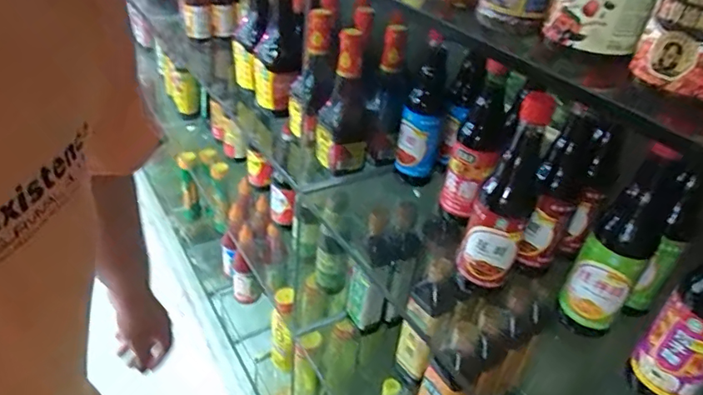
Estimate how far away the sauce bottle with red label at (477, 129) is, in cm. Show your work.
Edge pixels: (502, 63), (453, 216)
Physical span ≈ 20.2 cm
Apparent span = sqrt((502 - 453)^2 + (216 - 63)^2) = 161 px
Focal length ≈ 510 px
Depth = focal length * physical span / apparent span = 510 * 20.2 / 161 = 64.0 cm
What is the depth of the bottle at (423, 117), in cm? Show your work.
Edge pixels: (438, 33), (410, 184)
Physical span ≈ 22.1 cm
Apparent span = sqrt((438 - 410)^2 + (184 - 33)^2) = 154 px
Depth = focal length * physical span / apparent span = 510 * 22.1 / 154 = 73.2 cm
